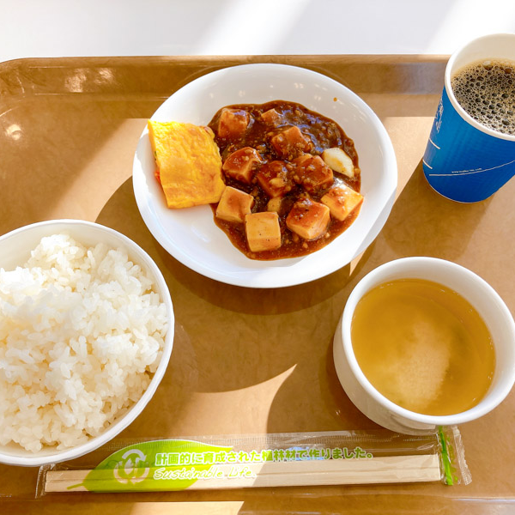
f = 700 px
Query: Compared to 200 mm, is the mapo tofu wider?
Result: No
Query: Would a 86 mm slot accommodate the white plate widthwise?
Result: No
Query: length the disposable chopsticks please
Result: 200 mm
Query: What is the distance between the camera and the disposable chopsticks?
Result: 353 mm
